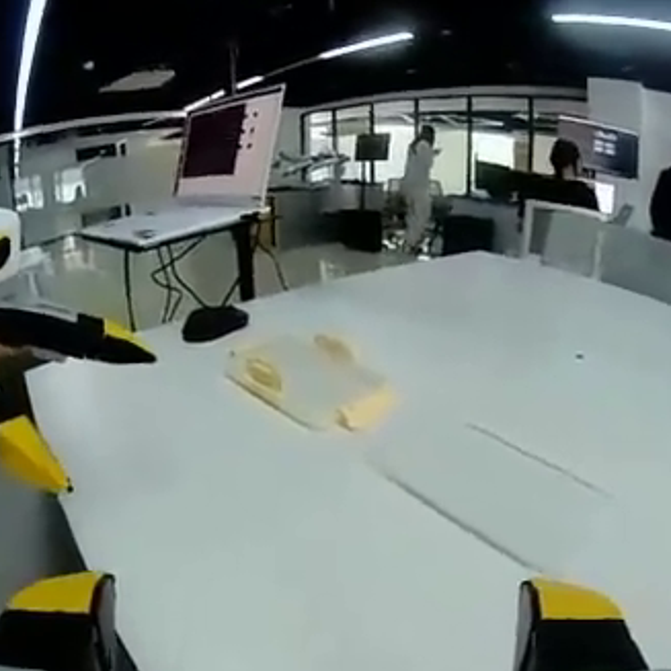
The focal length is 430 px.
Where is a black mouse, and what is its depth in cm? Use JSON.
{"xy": [212, 321], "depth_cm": 59.3}
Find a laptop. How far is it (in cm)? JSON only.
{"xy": [230, 136], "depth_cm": 76.4}
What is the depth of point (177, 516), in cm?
28.8
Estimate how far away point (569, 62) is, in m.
3.399
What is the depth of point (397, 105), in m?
5.033
